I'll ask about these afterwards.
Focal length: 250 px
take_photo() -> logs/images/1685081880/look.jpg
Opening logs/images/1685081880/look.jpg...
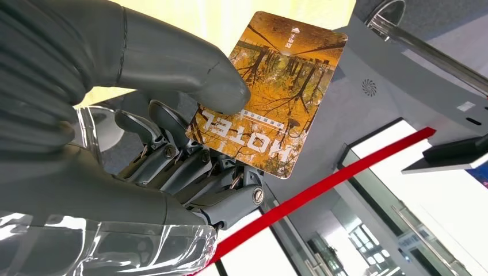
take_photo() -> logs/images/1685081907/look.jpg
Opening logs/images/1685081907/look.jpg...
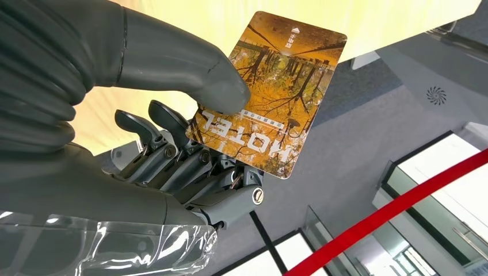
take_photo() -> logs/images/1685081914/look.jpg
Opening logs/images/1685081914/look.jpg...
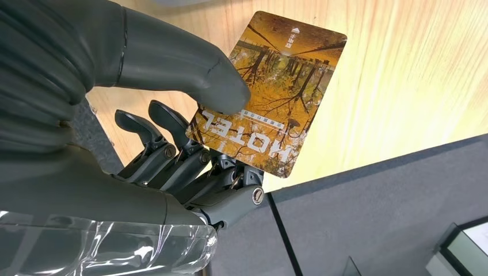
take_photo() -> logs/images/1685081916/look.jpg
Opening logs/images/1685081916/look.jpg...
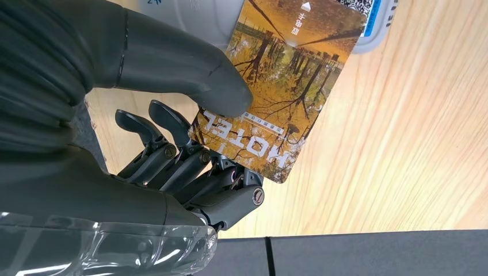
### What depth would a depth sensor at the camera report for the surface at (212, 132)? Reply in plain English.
Looking through the camera, the surface at (212, 132) is about 5.1 inches away.

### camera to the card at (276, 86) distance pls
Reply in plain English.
From the viewpoint of this photo, the card at (276, 86) is 4.9 inches away.

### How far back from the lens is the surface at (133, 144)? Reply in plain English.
Measured from the camera, the surface at (133, 144) is 7.9 inches away.

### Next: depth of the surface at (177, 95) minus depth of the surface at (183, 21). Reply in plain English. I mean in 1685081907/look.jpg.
The extra depth of the surface at (177, 95) over the surface at (183, 21) is 1.9 inches.

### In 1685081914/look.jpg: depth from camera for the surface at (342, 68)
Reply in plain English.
The distance between the lens and the surface at (342, 68) is 8.2 inches.

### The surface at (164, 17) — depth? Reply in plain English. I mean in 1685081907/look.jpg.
The range from the camera to the surface at (164, 17) is 8.3 inches.

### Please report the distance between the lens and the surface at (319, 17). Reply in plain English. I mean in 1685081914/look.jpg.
The surface at (319, 17) is at a depth of 6.9 inches.

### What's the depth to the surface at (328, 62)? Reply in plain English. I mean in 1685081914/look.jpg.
The range from the camera to the surface at (328, 62) is 5.2 inches.

